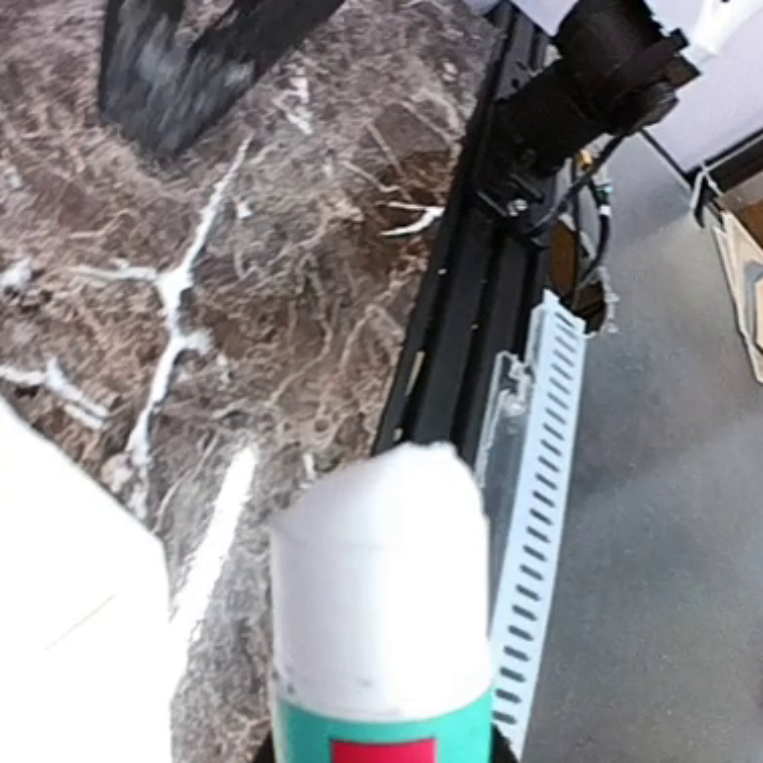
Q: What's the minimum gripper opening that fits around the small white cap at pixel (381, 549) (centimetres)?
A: 1.9 centimetres
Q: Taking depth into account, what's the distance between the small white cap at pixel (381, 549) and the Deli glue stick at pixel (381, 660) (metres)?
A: 0.010 metres
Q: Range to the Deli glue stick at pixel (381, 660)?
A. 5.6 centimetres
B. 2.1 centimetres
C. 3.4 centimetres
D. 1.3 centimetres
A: A.
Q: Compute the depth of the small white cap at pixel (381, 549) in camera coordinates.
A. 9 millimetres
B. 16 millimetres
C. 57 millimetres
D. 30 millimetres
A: C.
